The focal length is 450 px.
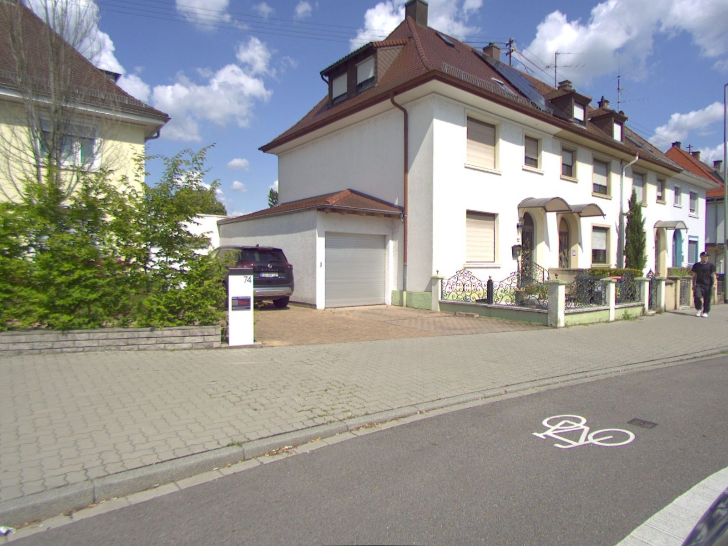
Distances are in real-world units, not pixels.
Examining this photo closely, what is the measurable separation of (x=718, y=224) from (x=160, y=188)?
129 feet

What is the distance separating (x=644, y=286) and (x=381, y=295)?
24.6 ft

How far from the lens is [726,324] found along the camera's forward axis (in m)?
10.7

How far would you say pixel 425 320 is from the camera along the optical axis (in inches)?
410

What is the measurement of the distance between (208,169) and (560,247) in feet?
46.6

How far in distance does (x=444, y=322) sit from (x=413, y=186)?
15.6ft

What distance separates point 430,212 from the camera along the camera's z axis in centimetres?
1287

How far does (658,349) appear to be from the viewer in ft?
26.1

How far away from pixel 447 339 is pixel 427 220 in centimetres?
551

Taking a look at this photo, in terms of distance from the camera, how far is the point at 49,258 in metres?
6.34

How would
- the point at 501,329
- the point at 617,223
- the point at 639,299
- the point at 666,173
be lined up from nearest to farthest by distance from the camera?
1. the point at 501,329
2. the point at 639,299
3. the point at 617,223
4. the point at 666,173

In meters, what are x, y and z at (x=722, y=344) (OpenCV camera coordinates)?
(6.74, 1.30, 8.34)

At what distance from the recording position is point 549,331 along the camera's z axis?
9273 mm

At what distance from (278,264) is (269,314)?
56.9 inches

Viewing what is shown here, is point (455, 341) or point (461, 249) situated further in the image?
point (461, 249)

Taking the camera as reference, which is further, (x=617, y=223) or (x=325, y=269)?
(x=617, y=223)

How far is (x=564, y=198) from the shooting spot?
56.2 ft

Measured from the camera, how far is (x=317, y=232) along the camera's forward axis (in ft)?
41.0

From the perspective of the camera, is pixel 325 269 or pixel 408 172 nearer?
pixel 325 269

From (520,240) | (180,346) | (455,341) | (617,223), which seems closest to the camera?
(180,346)

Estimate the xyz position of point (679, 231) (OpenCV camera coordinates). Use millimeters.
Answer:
(18176, -2300, 25483)

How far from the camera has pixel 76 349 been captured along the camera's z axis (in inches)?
249

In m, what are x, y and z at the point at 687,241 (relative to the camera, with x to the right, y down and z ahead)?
(18.88, -1.76, 25.82)
